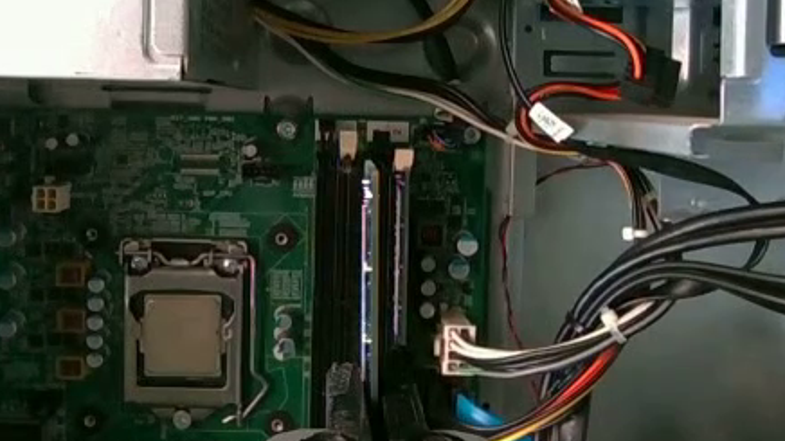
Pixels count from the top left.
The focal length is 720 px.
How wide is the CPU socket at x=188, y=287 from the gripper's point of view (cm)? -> I'd put it at 4.6 centimetres.
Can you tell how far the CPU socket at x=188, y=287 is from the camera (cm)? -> Estimated at 27.8 centimetres.
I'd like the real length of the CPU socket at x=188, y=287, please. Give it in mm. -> Estimated 66 millimetres.
